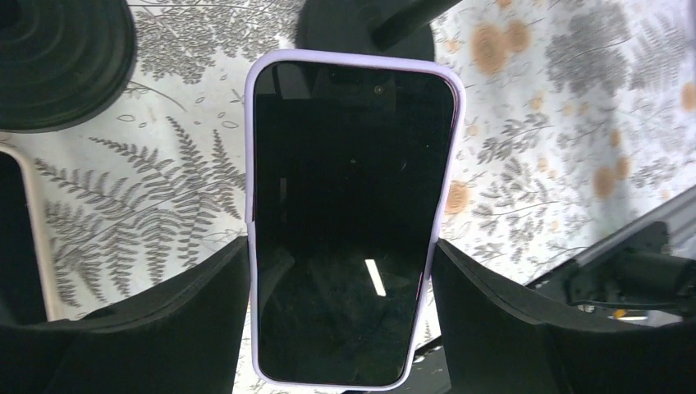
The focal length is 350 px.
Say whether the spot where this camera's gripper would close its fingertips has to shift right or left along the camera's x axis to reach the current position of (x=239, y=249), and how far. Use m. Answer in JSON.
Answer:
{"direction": "left", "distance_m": 0.037}

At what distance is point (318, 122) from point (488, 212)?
10.21 inches

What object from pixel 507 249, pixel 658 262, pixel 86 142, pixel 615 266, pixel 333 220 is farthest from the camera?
pixel 615 266

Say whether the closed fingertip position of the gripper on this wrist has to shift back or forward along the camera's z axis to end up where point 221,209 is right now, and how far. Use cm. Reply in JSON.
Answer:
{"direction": "forward", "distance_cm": 8.5}

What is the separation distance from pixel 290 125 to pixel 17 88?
0.161 meters

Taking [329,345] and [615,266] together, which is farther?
[615,266]

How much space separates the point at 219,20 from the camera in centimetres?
22.8

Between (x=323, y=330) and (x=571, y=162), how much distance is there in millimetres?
357

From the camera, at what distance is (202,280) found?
0.315 feet

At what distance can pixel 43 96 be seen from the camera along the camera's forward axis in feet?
0.597

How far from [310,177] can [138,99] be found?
5.96 inches

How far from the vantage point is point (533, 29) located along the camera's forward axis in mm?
347

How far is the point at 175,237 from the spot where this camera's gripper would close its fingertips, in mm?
132

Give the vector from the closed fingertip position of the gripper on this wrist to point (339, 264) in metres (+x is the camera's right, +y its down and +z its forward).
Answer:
(-0.002, 0.007, -0.010)

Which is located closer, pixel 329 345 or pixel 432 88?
pixel 432 88

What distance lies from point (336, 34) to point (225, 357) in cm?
21.5

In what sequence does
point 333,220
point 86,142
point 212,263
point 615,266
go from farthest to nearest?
1. point 615,266
2. point 86,142
3. point 333,220
4. point 212,263

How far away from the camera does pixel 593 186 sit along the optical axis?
0.400 m

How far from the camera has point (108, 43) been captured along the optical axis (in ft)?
0.634

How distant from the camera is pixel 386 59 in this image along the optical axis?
0.117 m

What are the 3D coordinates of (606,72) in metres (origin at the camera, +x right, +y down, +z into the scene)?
(0.295, -0.147, 0.400)

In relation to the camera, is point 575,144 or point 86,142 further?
point 575,144

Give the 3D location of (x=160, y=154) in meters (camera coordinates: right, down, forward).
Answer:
(-0.118, -0.029, 0.218)

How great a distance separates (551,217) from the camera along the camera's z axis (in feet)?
1.220

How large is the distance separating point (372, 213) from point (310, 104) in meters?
0.045

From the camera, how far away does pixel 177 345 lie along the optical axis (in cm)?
7.9

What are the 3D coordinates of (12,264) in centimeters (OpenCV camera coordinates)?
(-17.6, 3.3, 18.2)
